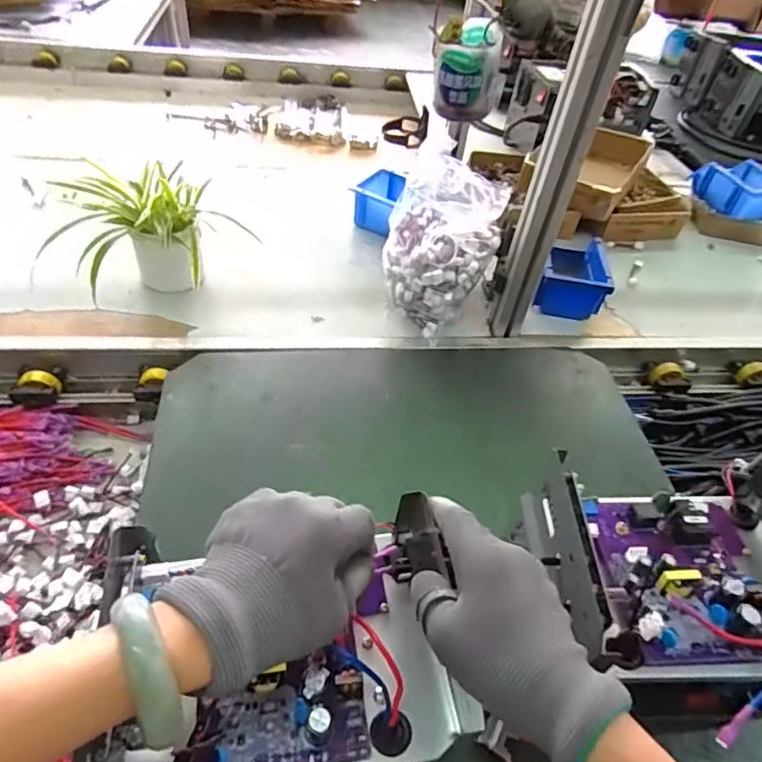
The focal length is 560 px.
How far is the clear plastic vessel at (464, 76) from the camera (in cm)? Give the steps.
Edge pixels: (472, 17), (468, 123)
Actual size ≈ 10.1 cm
Apparent size = √((472 - 468)² + (123 - 17)²) = 106 px
Depth = focal length · actual size / apparent size = 560 · 10.1 / 106 = 53.4 cm
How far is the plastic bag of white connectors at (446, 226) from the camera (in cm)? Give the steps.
Edge pixels: (477, 173), (408, 318)
Actual size ≈ 22.8 cm
Apparent size = √((477 - 408)² + (318 - 173)²) = 161 px
Depth = focal length · actual size / apparent size = 560 · 22.8 / 161 = 79.3 cm
